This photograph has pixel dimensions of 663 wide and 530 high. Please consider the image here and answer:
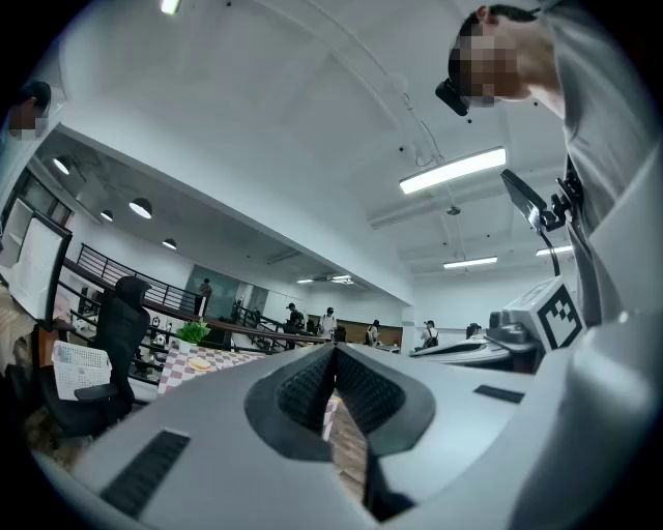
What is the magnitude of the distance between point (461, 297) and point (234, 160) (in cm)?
592.5

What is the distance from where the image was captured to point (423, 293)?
455.3 cm

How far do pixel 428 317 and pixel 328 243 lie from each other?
156.53 inches

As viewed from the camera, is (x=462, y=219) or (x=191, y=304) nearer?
(x=462, y=219)

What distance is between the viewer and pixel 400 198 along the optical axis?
2.725 metres

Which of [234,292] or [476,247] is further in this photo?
[234,292]

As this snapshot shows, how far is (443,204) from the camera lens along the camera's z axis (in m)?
2.329

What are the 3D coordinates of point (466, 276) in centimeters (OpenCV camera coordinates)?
(407.8, 32.1, 384.0)

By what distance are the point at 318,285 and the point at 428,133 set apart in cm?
600.2

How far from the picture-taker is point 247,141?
5.327ft

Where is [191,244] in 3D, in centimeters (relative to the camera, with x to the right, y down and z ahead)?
(-504.0, -77.6, 447.8)

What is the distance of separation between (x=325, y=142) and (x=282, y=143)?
26.56 inches

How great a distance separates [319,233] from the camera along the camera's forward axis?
91.62 inches

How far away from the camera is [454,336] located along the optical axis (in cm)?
357.5

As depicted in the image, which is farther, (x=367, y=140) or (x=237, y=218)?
(x=367, y=140)

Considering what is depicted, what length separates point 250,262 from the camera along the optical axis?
587.0 cm

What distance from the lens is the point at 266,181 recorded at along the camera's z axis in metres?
1.808

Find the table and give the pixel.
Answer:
(192, 365)
